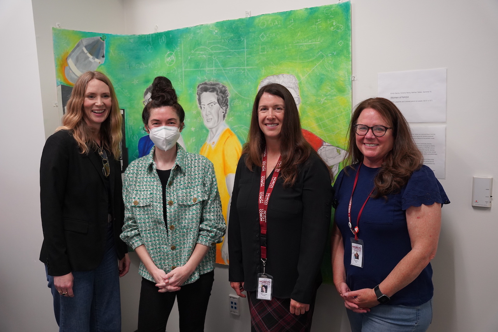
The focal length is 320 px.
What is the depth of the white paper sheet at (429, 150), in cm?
181.1
